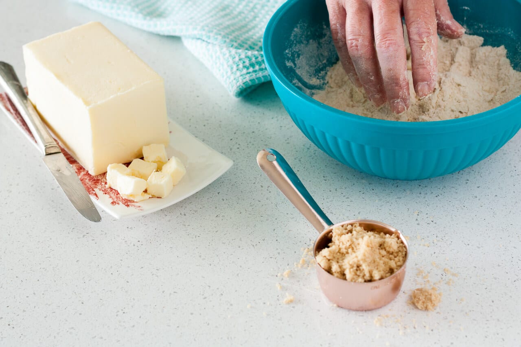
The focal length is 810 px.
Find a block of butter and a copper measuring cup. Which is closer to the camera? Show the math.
Block of butter: pixel (96, 96), depth ≈ 60.8 cm
Copper measuring cup: pixel (325, 226), depth ≈ 54.8 cm
Depths: 54.8 < 60.8
Closer to the camera: copper measuring cup
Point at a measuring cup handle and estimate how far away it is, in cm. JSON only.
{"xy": [292, 187], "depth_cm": 56.9}
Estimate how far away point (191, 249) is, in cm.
58.5
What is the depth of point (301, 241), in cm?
58.4
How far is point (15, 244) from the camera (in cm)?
59.8
